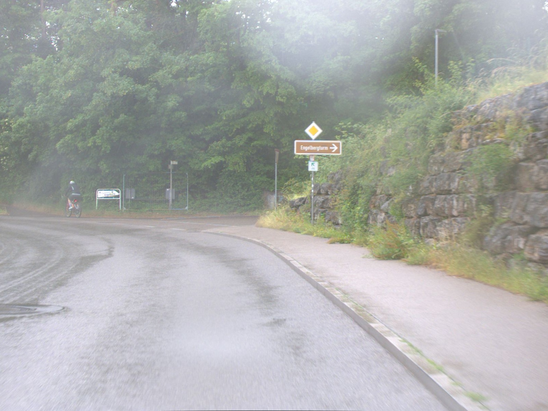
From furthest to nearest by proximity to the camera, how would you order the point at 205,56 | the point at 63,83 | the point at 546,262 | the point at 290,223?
the point at 63,83 → the point at 205,56 → the point at 290,223 → the point at 546,262

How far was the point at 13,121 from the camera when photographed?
65585 millimetres

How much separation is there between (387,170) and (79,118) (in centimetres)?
3134

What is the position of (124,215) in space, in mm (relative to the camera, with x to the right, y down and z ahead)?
(-7343, 498, 57391)

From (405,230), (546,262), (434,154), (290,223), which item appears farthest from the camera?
(290,223)

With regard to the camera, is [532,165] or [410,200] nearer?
[532,165]

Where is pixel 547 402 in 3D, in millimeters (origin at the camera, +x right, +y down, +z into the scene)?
(1860, 1331, 8020)

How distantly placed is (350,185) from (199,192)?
21965 mm

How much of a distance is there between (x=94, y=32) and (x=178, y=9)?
591cm

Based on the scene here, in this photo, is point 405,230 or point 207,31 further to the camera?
point 207,31

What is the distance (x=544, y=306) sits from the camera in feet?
45.8

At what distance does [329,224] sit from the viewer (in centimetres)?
3683

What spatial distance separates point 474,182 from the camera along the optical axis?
18698mm

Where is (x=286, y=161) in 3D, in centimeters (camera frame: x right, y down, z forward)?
(57, -205, 5504)

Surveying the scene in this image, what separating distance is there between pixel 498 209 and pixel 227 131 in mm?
38419

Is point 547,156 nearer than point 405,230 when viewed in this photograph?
Yes

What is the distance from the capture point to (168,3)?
66073 millimetres

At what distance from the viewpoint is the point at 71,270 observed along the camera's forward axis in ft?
71.4

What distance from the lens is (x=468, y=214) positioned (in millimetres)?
21226

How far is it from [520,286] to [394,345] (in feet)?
17.8

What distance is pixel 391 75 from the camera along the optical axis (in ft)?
184

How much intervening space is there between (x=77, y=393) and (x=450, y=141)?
17113mm

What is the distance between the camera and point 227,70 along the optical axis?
62.0 m
